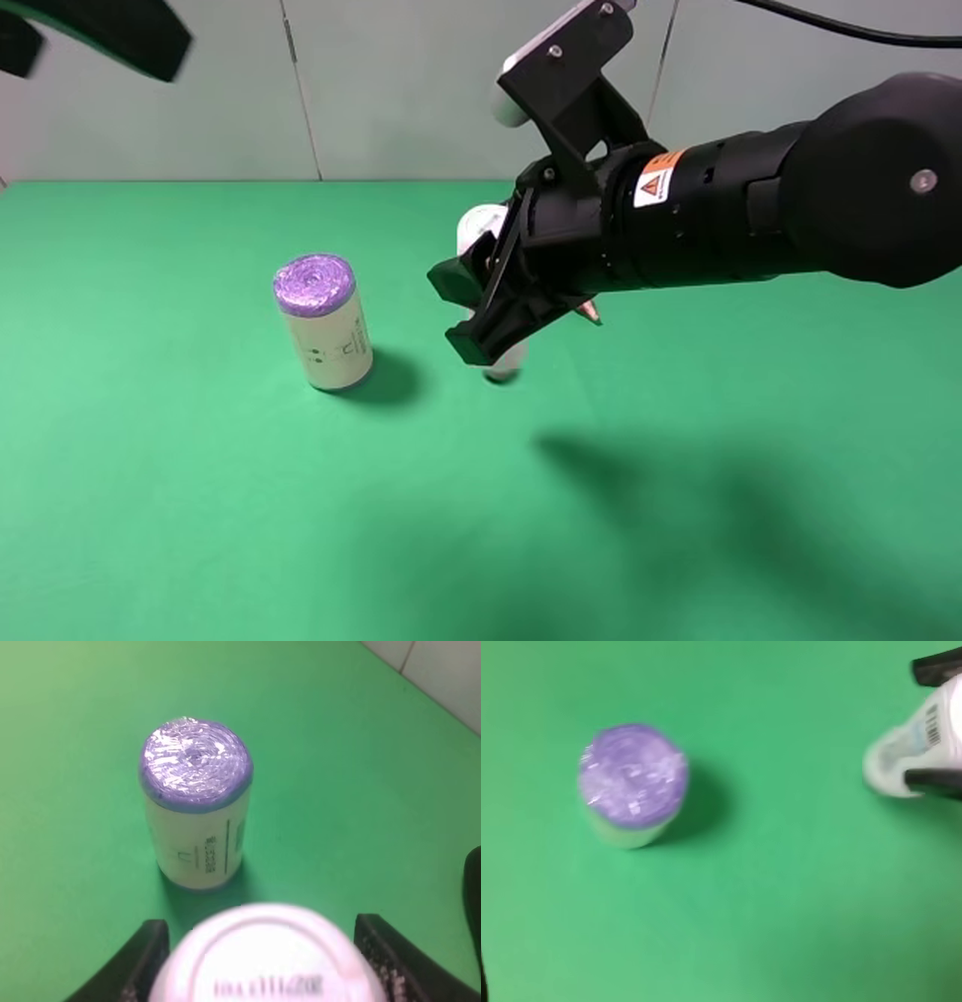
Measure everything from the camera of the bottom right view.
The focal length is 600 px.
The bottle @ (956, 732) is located 9 in from the end effector's fingertips.
